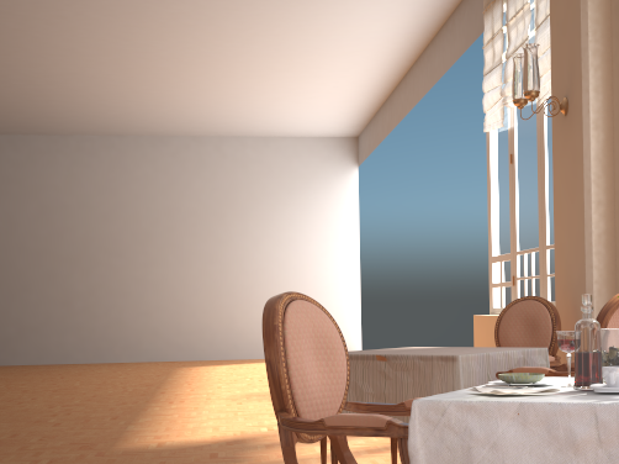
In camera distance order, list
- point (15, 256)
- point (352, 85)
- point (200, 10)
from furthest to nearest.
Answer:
1. point (15, 256)
2. point (352, 85)
3. point (200, 10)

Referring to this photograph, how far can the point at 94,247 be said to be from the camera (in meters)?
19.6

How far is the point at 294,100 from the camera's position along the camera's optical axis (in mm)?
16587

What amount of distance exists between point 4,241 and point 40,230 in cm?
63

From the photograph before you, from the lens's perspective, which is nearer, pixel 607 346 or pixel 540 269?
pixel 607 346

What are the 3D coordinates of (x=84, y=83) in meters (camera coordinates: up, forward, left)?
(2.00, 15.31, 3.03)

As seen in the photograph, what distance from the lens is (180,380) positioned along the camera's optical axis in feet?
46.1

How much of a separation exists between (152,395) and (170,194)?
8502 millimetres

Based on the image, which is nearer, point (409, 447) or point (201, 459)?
point (409, 447)

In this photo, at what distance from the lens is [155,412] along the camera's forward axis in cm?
964

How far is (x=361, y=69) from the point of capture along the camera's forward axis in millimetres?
14478

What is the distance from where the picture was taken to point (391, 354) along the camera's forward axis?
15.5ft

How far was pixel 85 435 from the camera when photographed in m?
8.01

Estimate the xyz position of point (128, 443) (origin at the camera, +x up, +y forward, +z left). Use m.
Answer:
(-1.43, 7.41, 1.21)

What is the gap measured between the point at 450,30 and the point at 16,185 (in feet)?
33.7

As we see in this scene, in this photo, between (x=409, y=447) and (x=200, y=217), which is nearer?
(x=409, y=447)

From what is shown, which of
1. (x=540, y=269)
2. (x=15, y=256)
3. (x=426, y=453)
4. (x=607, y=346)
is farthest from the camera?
(x=15, y=256)

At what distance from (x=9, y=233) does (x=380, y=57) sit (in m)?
8.64

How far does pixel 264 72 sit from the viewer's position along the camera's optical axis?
14.6 metres

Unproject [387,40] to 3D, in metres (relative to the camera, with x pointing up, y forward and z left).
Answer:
(2.23, 12.90, -0.92)

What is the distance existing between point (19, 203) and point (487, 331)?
1238 cm

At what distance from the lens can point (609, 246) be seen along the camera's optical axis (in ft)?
18.1

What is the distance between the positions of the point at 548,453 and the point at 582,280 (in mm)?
3496
